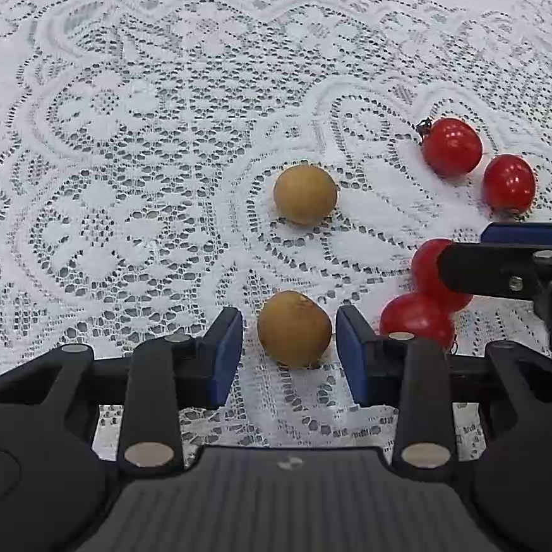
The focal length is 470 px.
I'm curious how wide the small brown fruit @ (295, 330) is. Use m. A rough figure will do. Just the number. 0.03
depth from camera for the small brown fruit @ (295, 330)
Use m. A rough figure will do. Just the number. 0.16
